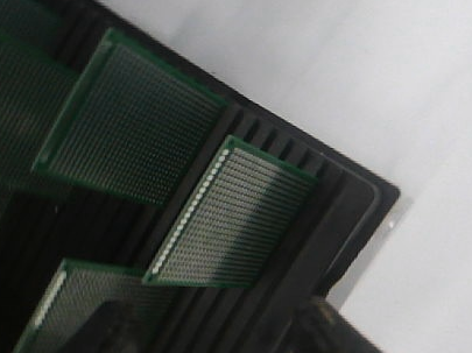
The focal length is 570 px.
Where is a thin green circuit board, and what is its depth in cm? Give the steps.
Pixel: (238, 213)
Endpoints: (195, 285), (273, 156)
Apparent size = √((273 - 195)² + (285 - 156)²) = 151 px
Real size ≈ 6.0 cm
Depth = focal length × real size / apparent size = 570 × 6.0 / 151 = 22.6 cm
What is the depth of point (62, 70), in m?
0.257
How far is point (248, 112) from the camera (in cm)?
26.8
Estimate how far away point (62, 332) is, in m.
0.235
